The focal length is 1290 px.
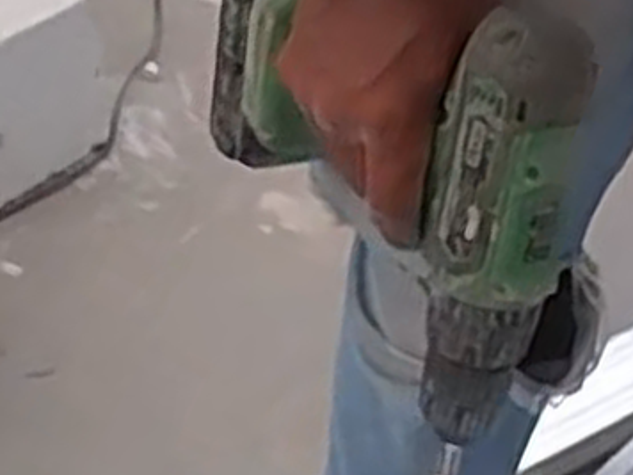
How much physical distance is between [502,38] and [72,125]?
3.120 feet

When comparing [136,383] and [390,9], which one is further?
[136,383]

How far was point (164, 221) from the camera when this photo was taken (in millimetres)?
1354

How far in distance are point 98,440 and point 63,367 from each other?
10.2cm

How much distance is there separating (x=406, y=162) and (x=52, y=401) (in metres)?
0.701

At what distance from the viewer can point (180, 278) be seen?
128.5 centimetres

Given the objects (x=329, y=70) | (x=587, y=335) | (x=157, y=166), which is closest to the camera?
(x=329, y=70)

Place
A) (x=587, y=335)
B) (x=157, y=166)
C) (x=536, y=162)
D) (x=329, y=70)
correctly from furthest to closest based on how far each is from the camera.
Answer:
(x=157, y=166)
(x=587, y=335)
(x=329, y=70)
(x=536, y=162)

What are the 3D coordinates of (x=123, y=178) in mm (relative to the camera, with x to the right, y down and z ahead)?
(-210, -64, 1389)

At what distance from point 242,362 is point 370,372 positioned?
1.559ft

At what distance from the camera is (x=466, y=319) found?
0.540m

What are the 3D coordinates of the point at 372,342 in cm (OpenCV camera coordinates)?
(3.2, 6.0, 75.1)

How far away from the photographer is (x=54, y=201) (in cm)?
135.9

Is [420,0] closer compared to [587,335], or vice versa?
[420,0]

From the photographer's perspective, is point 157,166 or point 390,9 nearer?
point 390,9

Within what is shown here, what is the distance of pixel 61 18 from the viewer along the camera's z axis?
4.313 ft

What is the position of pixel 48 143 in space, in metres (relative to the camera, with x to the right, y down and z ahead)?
(-0.286, -0.101, 1.361)

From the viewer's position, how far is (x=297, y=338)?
1.255 metres

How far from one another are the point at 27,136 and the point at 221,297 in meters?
0.269

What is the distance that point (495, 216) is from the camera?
515 mm

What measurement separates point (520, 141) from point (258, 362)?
0.745 metres

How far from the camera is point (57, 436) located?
1124mm

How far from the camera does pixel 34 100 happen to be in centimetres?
132.0
